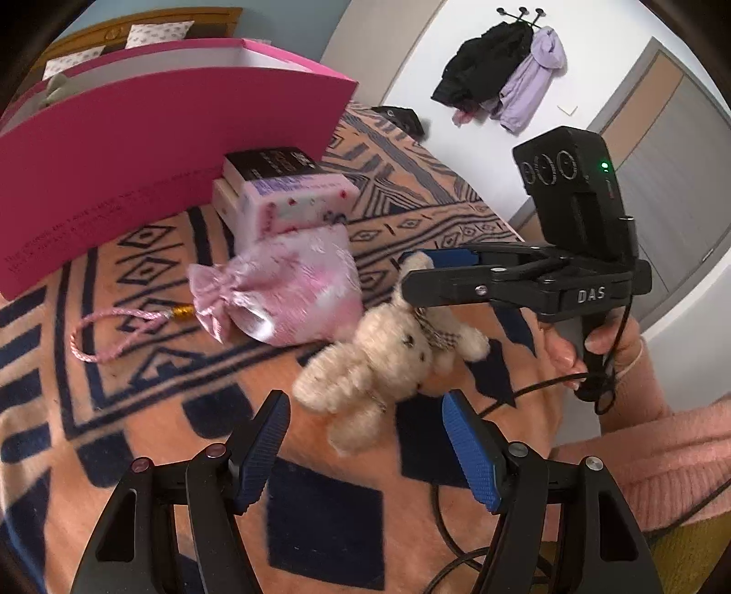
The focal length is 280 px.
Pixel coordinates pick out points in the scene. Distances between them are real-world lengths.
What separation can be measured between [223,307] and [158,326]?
0.043 m

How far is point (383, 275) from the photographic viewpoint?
20.9 cm

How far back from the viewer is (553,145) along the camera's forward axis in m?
0.111

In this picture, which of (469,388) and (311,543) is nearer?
(311,543)

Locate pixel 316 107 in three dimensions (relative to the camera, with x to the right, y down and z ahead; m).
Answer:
(-0.038, -0.161, 0.164)

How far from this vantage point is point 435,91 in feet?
3.895

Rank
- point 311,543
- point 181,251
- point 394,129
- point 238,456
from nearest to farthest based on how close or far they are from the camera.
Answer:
point 238,456 < point 311,543 < point 181,251 < point 394,129

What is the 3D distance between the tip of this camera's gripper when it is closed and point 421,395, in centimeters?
4.8

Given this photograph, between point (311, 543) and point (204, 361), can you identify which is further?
point (204, 361)

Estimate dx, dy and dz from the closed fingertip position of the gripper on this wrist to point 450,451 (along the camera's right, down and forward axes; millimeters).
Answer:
(50, 42, 20)

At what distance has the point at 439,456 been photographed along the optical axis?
5.74 inches

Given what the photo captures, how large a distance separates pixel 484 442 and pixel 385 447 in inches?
2.88

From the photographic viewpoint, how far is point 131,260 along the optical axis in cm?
12.5

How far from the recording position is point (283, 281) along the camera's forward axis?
0.135 metres

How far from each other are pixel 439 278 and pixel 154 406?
0.150 metres

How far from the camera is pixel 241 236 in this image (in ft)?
0.480

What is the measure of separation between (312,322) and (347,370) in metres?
0.031

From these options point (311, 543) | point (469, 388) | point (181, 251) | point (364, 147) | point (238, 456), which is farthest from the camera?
point (364, 147)

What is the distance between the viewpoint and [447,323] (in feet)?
0.520

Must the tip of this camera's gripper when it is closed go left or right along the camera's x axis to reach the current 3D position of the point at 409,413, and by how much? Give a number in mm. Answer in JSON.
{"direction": "right", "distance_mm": 25}

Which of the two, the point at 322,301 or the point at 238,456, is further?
the point at 322,301

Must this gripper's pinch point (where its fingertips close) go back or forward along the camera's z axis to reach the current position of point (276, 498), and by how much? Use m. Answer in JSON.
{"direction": "back", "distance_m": 0.029}

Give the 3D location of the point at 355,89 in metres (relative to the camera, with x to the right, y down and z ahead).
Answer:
(-0.010, -0.186, 0.168)

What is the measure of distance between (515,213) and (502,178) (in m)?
0.199

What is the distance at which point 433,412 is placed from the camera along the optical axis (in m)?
0.161

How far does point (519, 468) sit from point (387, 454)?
0.085 metres

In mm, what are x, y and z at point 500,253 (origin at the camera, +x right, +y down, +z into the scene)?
(97, -50, 185)
